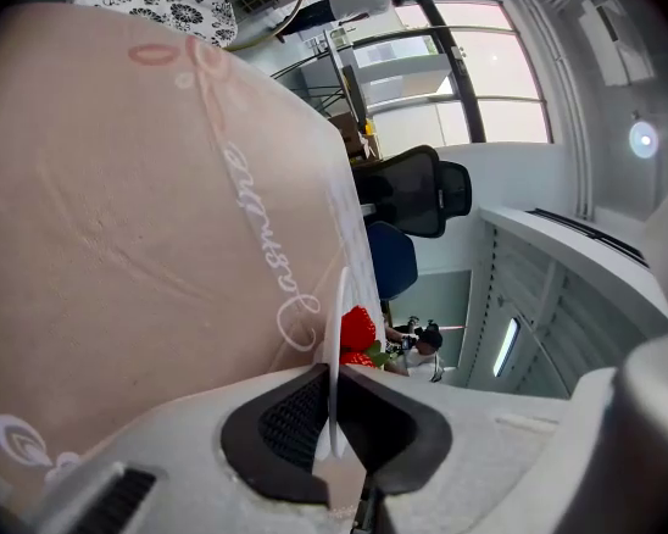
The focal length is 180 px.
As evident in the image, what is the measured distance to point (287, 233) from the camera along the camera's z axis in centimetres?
14.2

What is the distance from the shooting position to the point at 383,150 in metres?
3.155

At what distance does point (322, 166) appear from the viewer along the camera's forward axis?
9.18 inches

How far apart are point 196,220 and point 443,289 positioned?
175.36 inches

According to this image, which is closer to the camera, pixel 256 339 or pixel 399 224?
pixel 256 339

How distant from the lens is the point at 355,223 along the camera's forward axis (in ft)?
1.177

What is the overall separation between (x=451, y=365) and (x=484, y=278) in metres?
2.829

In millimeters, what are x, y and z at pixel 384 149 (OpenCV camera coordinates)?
(961, -2252, 3137)

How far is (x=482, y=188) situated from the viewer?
2.658 m

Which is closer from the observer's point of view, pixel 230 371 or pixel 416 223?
pixel 230 371

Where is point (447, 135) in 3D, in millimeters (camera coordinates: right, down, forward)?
(2094, -2445, 2698)

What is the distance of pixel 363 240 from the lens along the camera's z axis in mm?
415

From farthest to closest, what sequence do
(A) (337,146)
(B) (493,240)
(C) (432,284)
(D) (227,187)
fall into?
(C) (432,284)
(B) (493,240)
(A) (337,146)
(D) (227,187)

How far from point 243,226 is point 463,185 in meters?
1.027

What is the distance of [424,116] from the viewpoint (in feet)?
8.757

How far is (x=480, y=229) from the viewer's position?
2.941 metres

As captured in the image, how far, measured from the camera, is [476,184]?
2.670 metres

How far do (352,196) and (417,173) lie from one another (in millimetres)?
671

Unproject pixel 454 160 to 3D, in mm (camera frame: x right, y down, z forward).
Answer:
(2082, -1880, 2647)

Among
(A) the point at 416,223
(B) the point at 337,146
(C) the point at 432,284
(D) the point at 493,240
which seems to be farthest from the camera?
(C) the point at 432,284

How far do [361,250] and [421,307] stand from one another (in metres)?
4.320

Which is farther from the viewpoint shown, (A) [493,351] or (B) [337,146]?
(A) [493,351]

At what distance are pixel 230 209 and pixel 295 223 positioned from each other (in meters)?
0.067
